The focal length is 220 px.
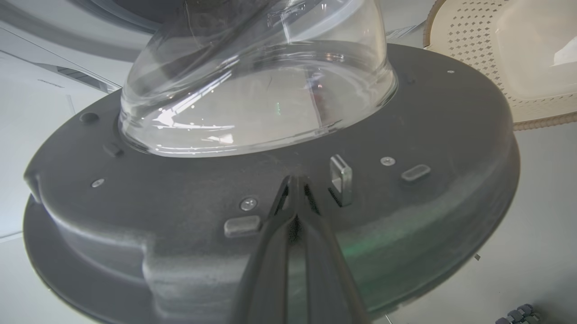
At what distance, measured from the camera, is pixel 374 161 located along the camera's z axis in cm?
13.4

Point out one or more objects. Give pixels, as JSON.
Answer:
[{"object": "washing machine door", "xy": [419, 131]}, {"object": "metal latch hook", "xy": [341, 177]}]

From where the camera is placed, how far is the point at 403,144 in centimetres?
13.9
